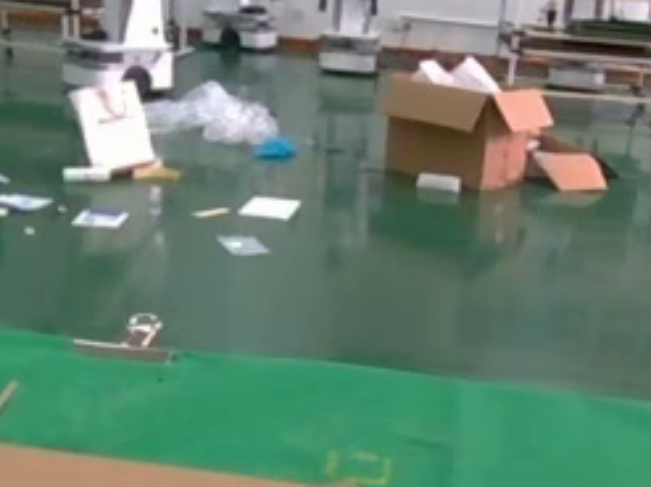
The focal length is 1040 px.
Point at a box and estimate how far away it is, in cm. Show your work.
Position in the image: (459, 132)
Edges: (388, 125), (529, 143)
Size in the image = sqrt((529 - 388)^2 + (143 - 125)^2) = 142 px
Actual size: about 58.7 cm
Distance = focal length * actual size / size in the image = 1040 * 58.7 / 142 = 429.9 cm
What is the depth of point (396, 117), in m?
4.233
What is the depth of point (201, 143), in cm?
447.9
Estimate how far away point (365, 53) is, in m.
6.518
